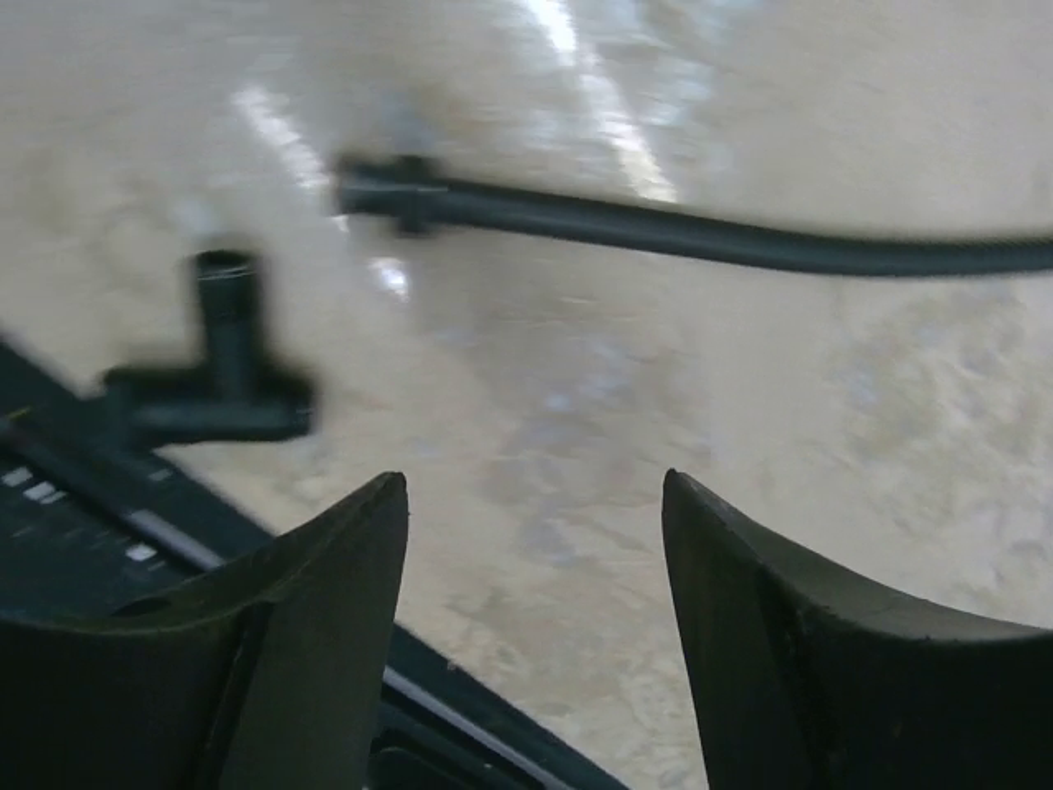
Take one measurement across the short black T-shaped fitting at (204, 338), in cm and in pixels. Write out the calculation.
Physical span ≈ 5.9 cm
Edge pixels: (200, 254), (210, 440)
Span in the image = √((210 − 200)² + (440 − 254)²) = 186 px
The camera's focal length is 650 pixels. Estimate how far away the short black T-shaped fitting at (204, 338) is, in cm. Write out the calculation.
Depth = focal length × physical span / span in the image = 650 × 5.9 / 186 = 20.6 cm
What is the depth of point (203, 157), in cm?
18.3
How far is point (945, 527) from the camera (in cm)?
32.4
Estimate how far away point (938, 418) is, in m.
0.283
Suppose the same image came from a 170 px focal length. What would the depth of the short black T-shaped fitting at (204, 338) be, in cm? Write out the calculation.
Depth = focal length × physical span / span in the image = 170 × 5.9 / 186 = 5.4 cm
